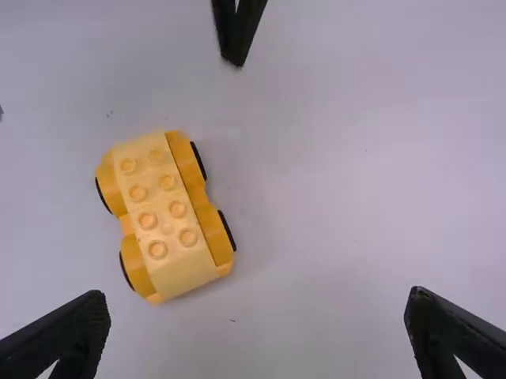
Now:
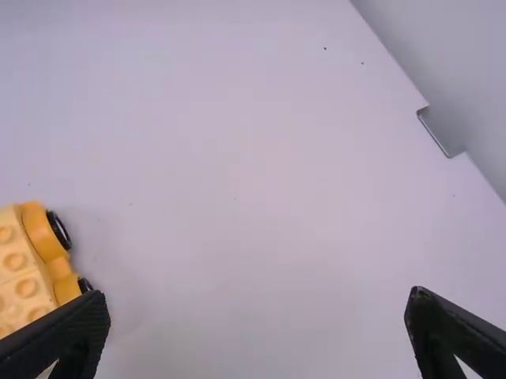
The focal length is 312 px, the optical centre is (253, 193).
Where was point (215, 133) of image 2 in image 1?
[350, 75]
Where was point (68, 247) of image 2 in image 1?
[205, 178]
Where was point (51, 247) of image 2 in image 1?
[194, 174]
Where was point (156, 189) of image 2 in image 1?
[287, 130]
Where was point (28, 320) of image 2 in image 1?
[178, 240]
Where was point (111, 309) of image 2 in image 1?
[241, 245]
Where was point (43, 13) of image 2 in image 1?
out of view
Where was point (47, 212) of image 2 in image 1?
[190, 142]
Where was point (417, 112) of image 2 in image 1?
out of view
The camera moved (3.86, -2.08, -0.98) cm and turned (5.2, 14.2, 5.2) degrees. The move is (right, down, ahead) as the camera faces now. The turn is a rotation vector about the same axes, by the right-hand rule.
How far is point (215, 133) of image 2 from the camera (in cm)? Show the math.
Same point in image 1: (350, 75)
Lens distortion: small
Corrected for the turn = (350, 75) rotated by (-5.2, -14.2, -5.2) degrees = (259, 106)
Disparity in x = 259 − 215 = 44 px
Pixels from centre = 259 − 253 = 6 px
Depth = (focal length × move right − pixels from centre × move ahead) / disparity = (312 × 3.86 − 6 × (-0.98)) / 44 = (1204.32 − (-5.88)) / 44 = 1210.2 / 44 = 27.5 cm
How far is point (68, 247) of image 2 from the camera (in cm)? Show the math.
Same point in image 1: (205, 178)
Lens distortion: small
Corrected for the turn = (205, 178) rotated by (-5.2, -14.2, -5.2) degrees = (121, 215)
Disparity in x = 121 − 68 = 53 px
Pixels from centre = 121 − 253 = -132 px
Depth = (focal length × move right − pixels from centre × move ahead) / disparity = (312 × 3.86 − (-132) × (-0.98)) / 53 = (1204.32 − 129.36) / 53 = 1074.96 / 53 = 20.3 cm
